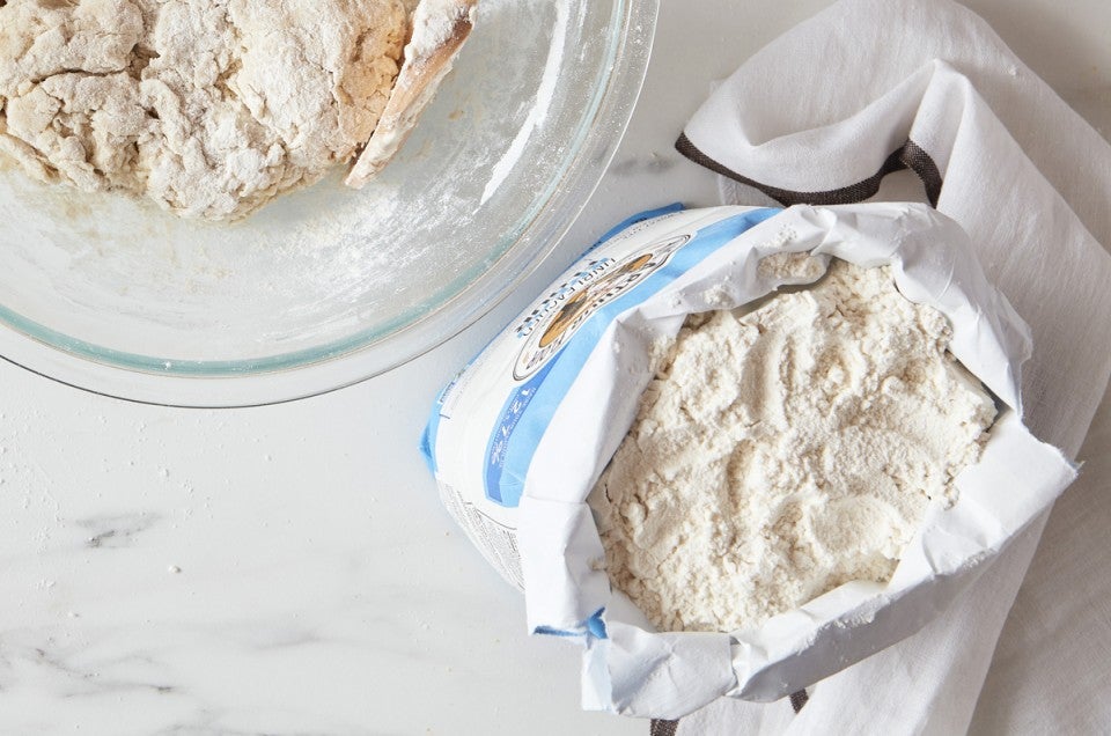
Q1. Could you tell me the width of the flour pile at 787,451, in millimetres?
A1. 121 millimetres

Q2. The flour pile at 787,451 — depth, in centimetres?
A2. 39.3 centimetres

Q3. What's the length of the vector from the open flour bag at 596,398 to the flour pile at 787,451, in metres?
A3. 0.057 metres

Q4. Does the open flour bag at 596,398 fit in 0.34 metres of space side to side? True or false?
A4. true

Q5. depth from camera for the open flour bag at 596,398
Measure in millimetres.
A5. 384 millimetres

